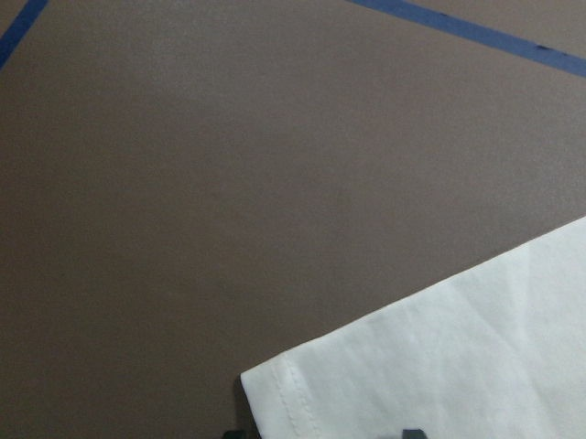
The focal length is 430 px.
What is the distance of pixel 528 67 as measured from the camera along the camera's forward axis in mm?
195

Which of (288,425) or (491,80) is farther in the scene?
(491,80)

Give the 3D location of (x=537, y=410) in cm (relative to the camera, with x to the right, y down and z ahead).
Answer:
(8.9, 6.8, 15.3)

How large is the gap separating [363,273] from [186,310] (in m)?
0.071

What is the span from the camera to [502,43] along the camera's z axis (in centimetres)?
19.9

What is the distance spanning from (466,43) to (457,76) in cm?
1.9

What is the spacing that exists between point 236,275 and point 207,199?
0.035 m

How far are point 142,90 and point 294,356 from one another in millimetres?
135

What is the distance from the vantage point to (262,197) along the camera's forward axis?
7.05 inches

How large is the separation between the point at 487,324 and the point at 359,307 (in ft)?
0.161

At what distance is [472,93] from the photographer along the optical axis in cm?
19.1

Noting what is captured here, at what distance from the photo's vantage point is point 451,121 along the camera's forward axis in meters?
0.188

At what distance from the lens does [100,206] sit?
179mm

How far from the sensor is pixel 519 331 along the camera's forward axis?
0.531ft

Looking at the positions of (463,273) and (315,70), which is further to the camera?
(315,70)

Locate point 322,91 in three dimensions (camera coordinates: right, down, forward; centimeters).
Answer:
(1.3, -5.9, 19.3)

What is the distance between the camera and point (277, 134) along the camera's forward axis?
0.187 metres

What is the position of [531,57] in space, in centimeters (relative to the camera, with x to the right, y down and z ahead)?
(11.0, -7.6, 19.6)

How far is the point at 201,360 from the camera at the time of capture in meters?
0.161
